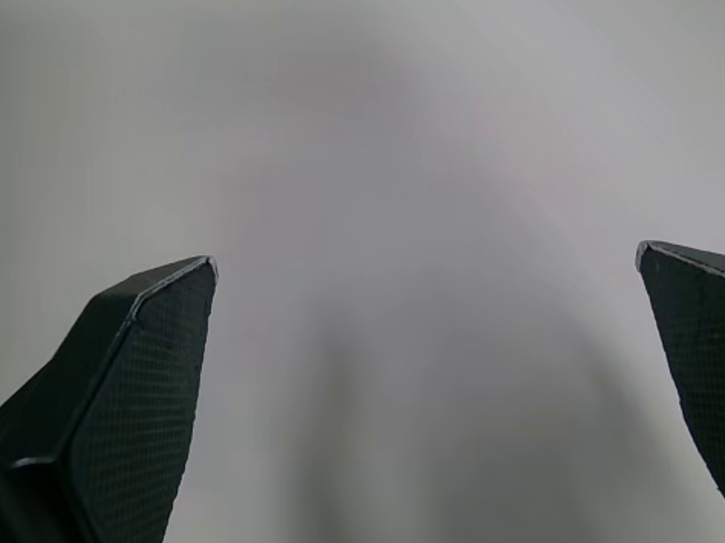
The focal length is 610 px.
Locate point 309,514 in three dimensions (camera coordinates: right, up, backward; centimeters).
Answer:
(-1.2, -5.7, -14.5)

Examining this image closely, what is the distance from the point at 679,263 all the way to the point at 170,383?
0.07 metres

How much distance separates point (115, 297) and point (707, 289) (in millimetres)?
77

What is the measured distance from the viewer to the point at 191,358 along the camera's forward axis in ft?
0.30

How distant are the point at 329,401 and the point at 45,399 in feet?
0.35

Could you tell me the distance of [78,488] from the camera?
2.34 inches

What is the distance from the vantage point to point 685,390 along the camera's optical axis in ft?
0.29

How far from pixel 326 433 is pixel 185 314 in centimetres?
8.0

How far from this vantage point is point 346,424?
0.16m

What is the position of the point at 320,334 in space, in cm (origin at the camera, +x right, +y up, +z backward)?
(-1.2, -1.8, -17.3)

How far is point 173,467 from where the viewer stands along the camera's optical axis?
8.2 centimetres

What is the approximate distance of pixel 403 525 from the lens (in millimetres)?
149

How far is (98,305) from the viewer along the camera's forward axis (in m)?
0.07

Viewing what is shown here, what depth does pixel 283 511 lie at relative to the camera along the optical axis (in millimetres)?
144

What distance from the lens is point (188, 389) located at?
0.09 meters

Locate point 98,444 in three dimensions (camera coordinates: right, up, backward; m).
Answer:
(-0.027, -0.018, -0.063)

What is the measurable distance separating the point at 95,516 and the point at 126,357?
1.6cm

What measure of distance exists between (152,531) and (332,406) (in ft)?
0.29
